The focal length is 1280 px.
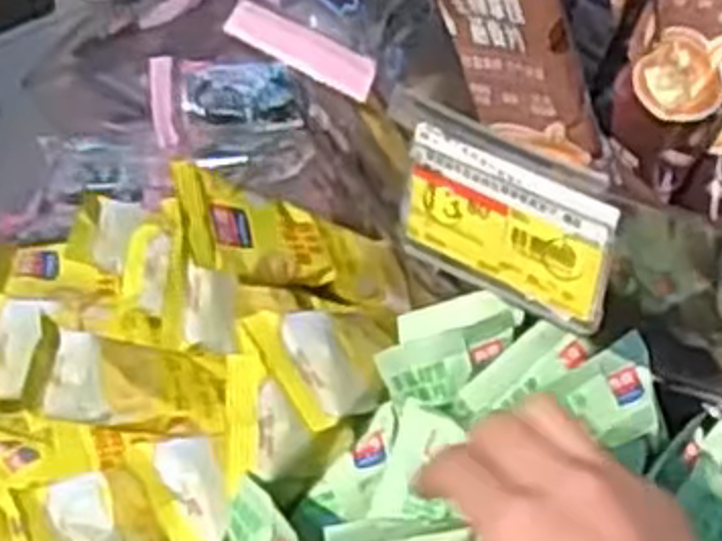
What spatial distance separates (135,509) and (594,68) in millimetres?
263

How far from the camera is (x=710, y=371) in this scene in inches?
20.90

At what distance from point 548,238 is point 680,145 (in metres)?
0.05

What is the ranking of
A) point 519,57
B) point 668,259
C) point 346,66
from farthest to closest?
point 668,259 → point 346,66 → point 519,57

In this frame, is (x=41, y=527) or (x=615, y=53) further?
(x=41, y=527)

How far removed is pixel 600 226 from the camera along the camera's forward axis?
0.40 meters

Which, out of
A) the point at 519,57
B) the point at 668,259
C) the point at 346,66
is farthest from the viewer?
the point at 668,259

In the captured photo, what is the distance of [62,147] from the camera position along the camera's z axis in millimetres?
898

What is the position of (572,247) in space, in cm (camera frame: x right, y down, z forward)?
(6.9, -0.8, 41.3)

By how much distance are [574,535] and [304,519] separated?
0.704 feet

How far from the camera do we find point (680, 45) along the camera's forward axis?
1.355 feet

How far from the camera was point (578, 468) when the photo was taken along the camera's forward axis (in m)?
0.37

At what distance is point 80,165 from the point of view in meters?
0.88

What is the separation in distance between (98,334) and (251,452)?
0.433ft

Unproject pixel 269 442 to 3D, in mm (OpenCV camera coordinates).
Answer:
(-37, 71, 535)

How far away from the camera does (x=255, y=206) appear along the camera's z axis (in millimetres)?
630

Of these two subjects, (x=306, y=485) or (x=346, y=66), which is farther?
(x=306, y=485)

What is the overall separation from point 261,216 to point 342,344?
0.10m

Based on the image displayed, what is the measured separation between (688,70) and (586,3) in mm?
52

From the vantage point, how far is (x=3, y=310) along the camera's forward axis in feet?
2.10

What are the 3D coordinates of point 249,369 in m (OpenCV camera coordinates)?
(-0.046, 0.041, 0.537)

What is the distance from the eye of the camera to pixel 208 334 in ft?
1.94
